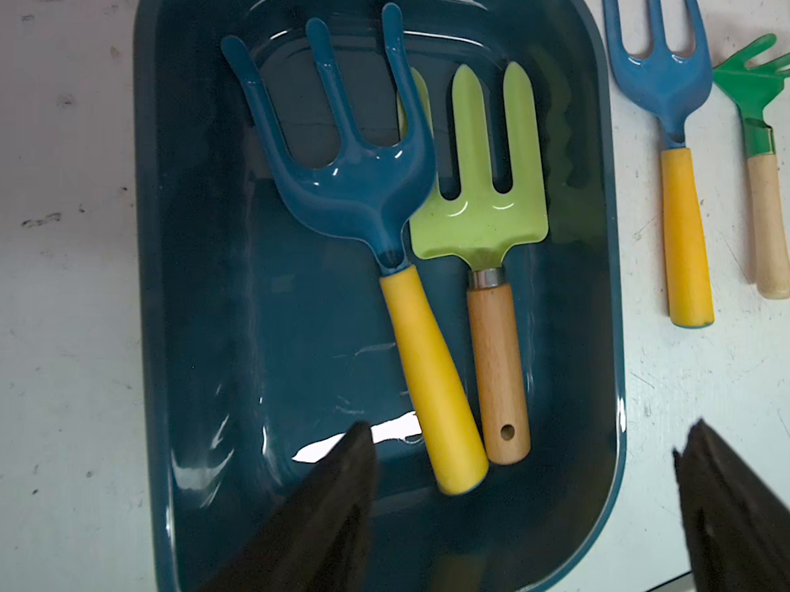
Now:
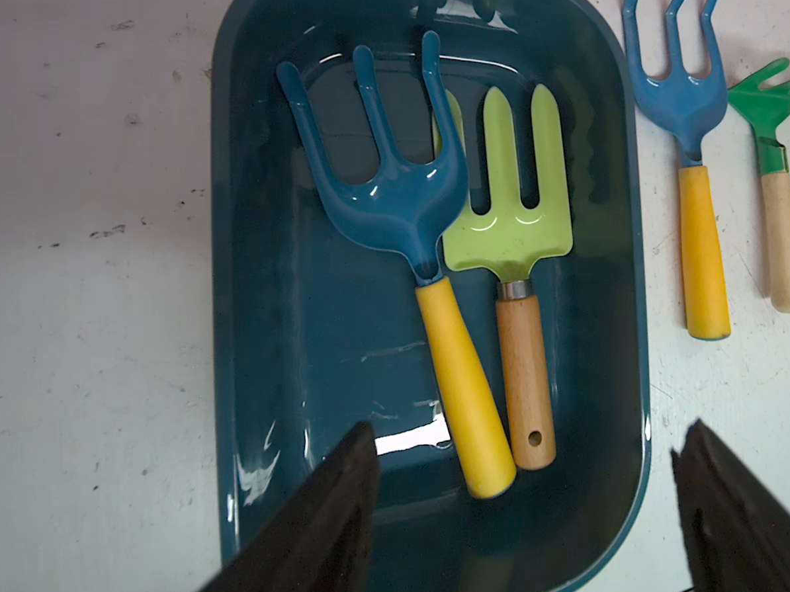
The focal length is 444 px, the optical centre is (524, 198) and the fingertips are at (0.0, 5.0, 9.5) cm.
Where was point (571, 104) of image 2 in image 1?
[546, 83]
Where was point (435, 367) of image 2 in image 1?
[402, 359]
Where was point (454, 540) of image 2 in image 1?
[424, 537]
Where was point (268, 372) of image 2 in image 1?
[217, 368]
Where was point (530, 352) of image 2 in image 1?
[502, 343]
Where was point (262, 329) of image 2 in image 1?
[211, 323]
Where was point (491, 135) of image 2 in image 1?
[461, 115]
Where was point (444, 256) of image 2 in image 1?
[411, 243]
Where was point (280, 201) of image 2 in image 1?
[230, 186]
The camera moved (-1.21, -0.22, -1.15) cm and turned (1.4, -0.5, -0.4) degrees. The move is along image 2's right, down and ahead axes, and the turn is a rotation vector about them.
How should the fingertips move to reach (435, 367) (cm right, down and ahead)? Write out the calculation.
In image 1: (402, 359)
Lens distortion: small
Corrected for the turn = (402, 359) rotated by (-1.4, 0.5, 0.4) degrees = (404, 370)
Parallax in x = 404 - 435 = -31 px
Pixels from centre = 404 - 524 = -120 px
Depth = (focal length * move right - pixels from centre * move ahead) / parallax = (444 * (-1.21) - (-120) * (-1.15)) / (-31) = (-537.24 - 138) / (-31) = -675.24 / (-31) = 21.8 cm
Right of the camera: about -4.4 cm
Down from the camera: about 7.8 cm
Offset = (right, down, depth) - fingertips = (-4.4, 7.8, 21.8) - (0.0, 5.0, 9.5) = (-4.4, 2.8, 12.3) cm
Would the fingertips close on that exact spot? no
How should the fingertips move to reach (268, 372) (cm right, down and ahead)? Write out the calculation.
In image 1: (217, 368)
Lens distortion: small
Corrected for the turn = (217, 368) rotated by (-1.4, 0.5, 0.4) degrees = (219, 377)
Parallax in x = 219 - 268 = -49 px
Pixels from centre = 219 - 524 = -305 px
Depth = (focal length * move right - pixels from centre * move ahead) / parallax = (444 * (-1.21) - (-305) * (-1.15)) / (-49) = (-537.24 - 350.75) / (-49) = -887.99 / (-49) = 18.1 cm
Right of the camera: about -10.5 cm
Down from the camera: about 6.7 cm
Offset = (right, down, depth) - fingertips = (-10.5, 6.7, 18.1) - (0.0, 5.0, 9.5) = (-10.5, 1.7, 8.6) cm
Would the fingertips close on that exact spot? no
